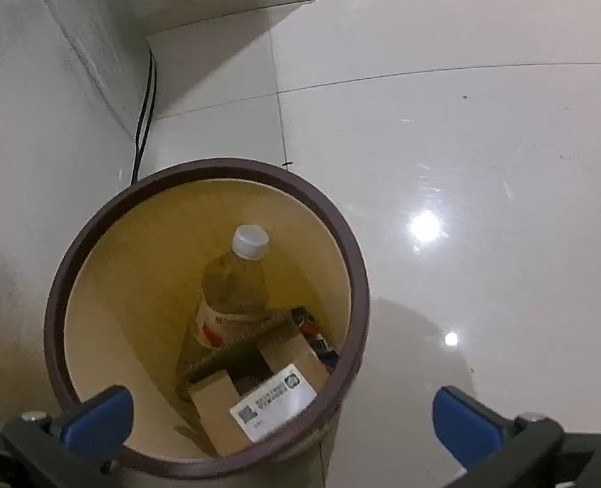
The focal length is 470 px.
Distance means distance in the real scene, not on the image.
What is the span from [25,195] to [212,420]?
0.309 metres

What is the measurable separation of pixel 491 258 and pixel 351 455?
31.3 centimetres

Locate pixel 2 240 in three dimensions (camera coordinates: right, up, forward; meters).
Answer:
(-0.293, 0.008, 0.392)

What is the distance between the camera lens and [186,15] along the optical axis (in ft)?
3.064

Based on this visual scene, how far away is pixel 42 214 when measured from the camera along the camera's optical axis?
46.4 centimetres

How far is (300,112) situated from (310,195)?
449mm

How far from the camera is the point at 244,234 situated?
0.419 metres

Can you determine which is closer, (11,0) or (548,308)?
(11,0)

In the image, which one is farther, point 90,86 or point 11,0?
point 90,86

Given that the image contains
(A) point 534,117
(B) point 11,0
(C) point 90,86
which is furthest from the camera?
(A) point 534,117

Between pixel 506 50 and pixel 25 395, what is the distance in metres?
0.945

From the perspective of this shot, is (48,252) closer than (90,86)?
Yes

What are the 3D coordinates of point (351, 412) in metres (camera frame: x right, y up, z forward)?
(0.060, -0.197, 0.520)

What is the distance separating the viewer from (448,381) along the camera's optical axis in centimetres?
52.1

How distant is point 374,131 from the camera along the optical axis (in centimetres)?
71.9

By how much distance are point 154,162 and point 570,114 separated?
0.722 meters

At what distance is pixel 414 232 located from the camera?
2.047 feet

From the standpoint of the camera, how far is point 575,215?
23.66 inches

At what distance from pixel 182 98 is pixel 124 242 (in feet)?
1.668

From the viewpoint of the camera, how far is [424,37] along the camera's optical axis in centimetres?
82.5

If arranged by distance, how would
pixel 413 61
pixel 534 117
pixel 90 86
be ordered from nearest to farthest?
pixel 90 86 < pixel 534 117 < pixel 413 61

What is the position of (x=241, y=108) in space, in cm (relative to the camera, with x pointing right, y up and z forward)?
(-10.1, 23.6, 78.1)

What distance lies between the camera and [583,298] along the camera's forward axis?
0.541 meters
